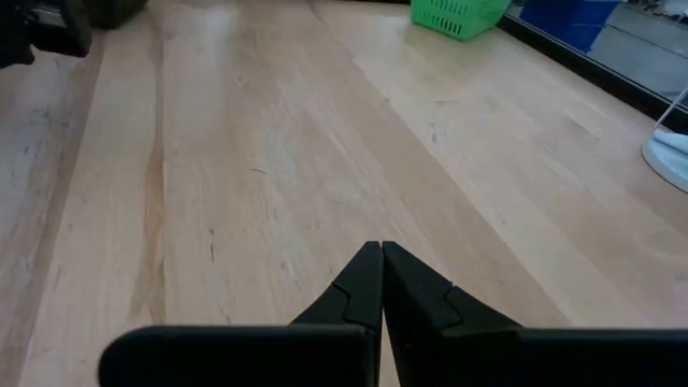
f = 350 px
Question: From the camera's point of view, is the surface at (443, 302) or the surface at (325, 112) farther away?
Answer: surface at (325, 112)

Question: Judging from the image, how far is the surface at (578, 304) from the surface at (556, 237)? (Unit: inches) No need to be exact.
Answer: 2

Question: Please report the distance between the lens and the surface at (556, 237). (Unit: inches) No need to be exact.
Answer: 9

